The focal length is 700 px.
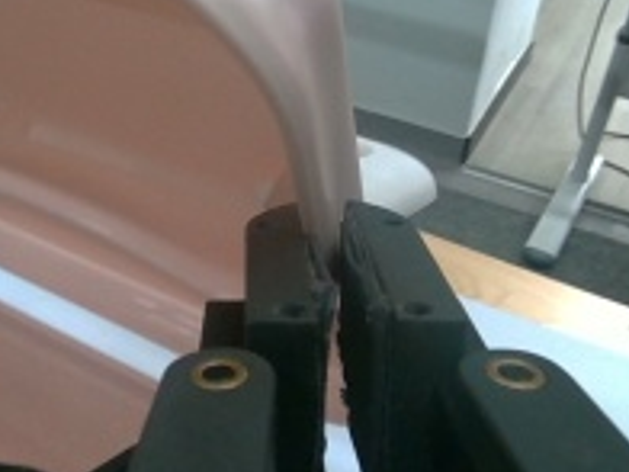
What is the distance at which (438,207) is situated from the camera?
168.6 cm

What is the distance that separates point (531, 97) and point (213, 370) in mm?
2264

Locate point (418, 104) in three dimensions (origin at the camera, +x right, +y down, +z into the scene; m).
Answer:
(0.263, -0.337, 1.798)

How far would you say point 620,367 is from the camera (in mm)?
407

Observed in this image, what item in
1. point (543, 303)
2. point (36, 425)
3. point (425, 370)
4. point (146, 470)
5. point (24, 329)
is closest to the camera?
point (146, 470)

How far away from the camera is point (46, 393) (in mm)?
243

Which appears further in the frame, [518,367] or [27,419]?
[27,419]

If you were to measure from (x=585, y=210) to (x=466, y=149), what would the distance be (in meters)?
0.321

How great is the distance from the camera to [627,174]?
1.868 metres

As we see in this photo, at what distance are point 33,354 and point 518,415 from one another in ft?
0.670

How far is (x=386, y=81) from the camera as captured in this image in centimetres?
179.9

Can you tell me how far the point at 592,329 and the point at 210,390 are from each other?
43.6 centimetres

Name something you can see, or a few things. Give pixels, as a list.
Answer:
- lid [68,43]

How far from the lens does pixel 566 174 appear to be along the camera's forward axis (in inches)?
70.19

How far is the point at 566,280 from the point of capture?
1510mm

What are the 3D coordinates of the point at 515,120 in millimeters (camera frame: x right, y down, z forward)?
(579, -338, 2065)

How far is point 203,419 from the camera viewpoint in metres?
0.063

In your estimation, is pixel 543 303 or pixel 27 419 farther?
pixel 543 303
